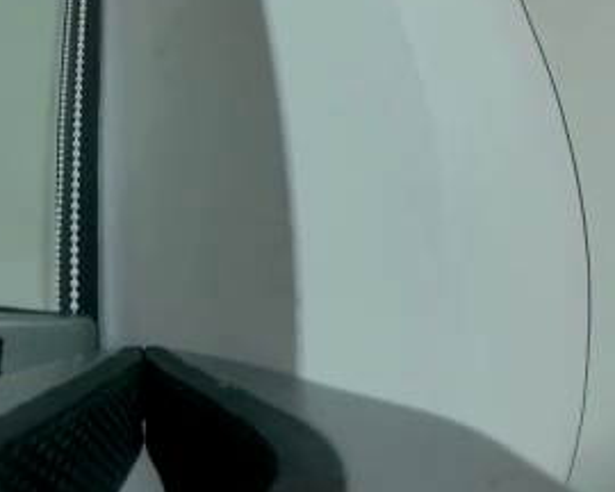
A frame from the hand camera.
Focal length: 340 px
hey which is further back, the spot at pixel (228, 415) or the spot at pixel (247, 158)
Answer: the spot at pixel (247, 158)
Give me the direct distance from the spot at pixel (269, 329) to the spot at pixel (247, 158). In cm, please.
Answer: about 5.8 centimeters
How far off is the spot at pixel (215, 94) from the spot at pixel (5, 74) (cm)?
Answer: about 20.1 centimeters
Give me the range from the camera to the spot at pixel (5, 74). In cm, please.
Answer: about 16.6 centimeters
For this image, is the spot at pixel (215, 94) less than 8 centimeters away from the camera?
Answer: nope
